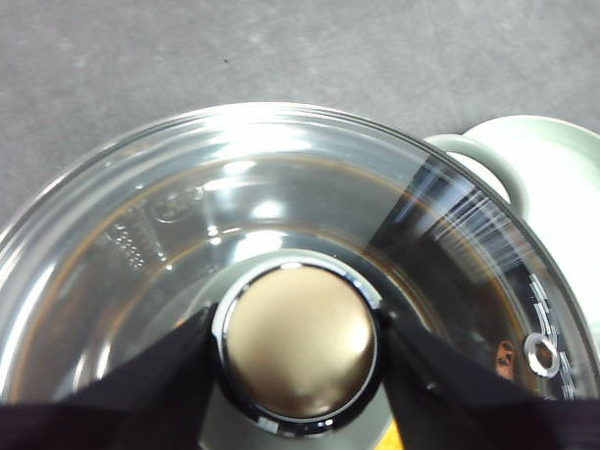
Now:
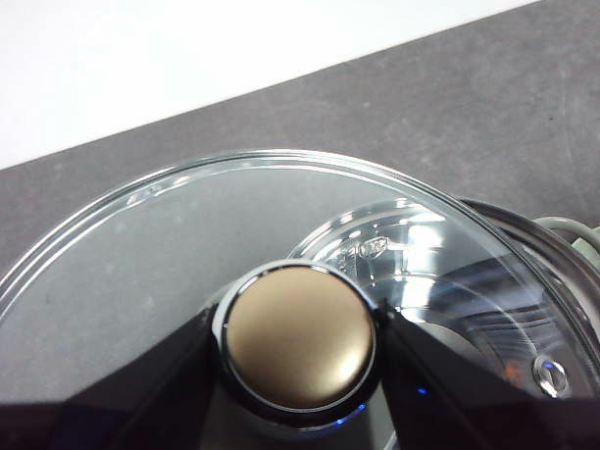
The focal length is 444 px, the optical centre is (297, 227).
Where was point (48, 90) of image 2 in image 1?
out of view
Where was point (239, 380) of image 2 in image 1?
moved
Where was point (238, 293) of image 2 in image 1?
moved
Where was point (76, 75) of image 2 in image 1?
out of view
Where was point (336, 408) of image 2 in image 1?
moved
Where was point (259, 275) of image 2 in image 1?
moved
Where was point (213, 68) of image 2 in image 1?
out of view
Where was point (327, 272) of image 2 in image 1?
moved
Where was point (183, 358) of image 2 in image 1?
on the gripper
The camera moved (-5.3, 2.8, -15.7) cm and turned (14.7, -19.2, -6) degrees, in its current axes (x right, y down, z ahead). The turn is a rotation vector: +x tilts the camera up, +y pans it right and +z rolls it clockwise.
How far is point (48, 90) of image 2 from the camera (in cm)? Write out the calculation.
Same point in image 1: out of view, so can't triangulate
Depth by eye ~ 62.4 cm
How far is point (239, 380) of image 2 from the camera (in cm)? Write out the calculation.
Same point in image 1: it moved, so can't triangulate
Depth by eye ~ 9.8 cm
